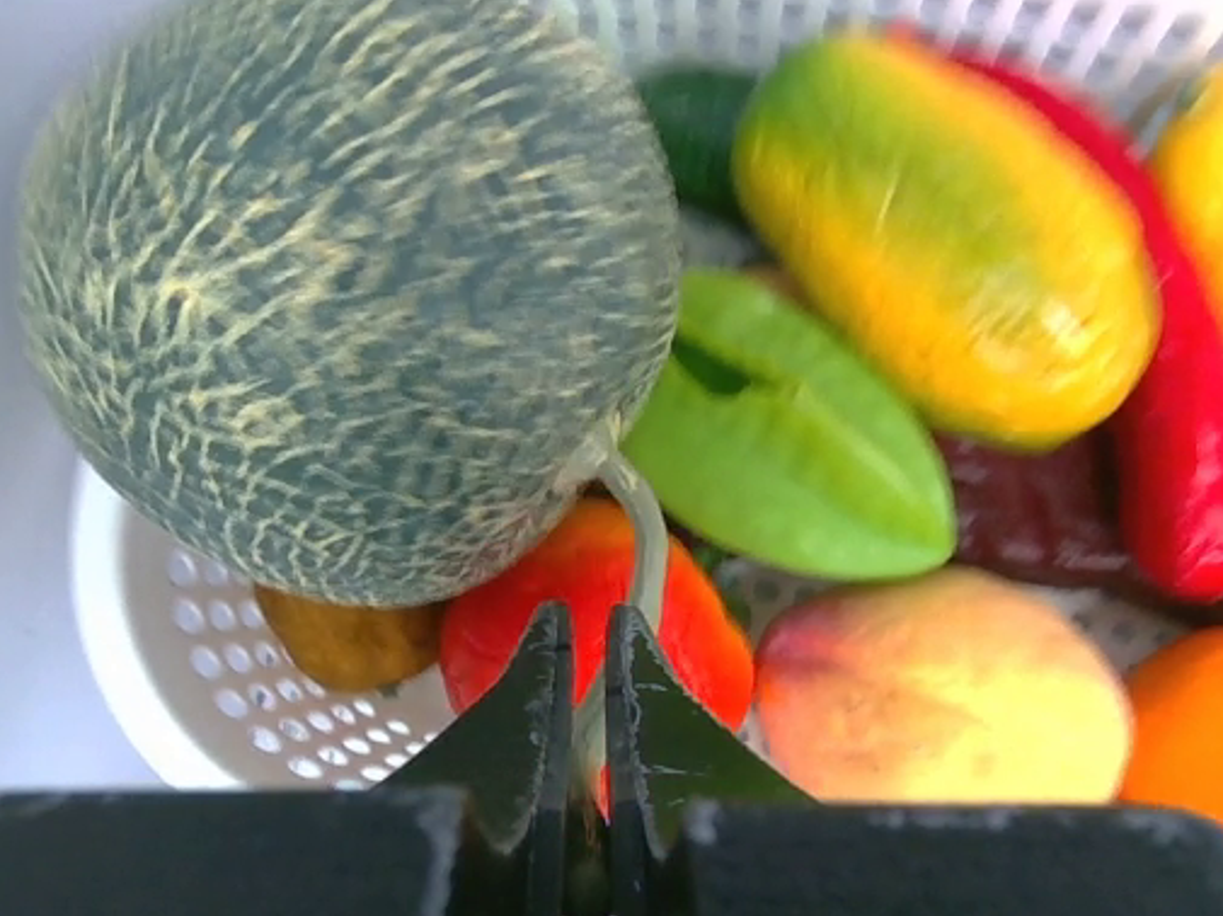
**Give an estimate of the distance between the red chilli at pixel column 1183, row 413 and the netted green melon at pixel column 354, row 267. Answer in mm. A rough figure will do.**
193 millimeters.

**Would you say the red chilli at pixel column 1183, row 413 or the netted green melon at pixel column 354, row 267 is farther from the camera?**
The red chilli.

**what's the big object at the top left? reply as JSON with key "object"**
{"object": "netted green melon"}

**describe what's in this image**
A dark two-jawed gripper is at the stem of a netted melon over a white basket of colourful fruit and vegetables.

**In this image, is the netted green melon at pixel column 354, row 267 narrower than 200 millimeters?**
Yes.

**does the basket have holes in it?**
Yes, it's perforated.

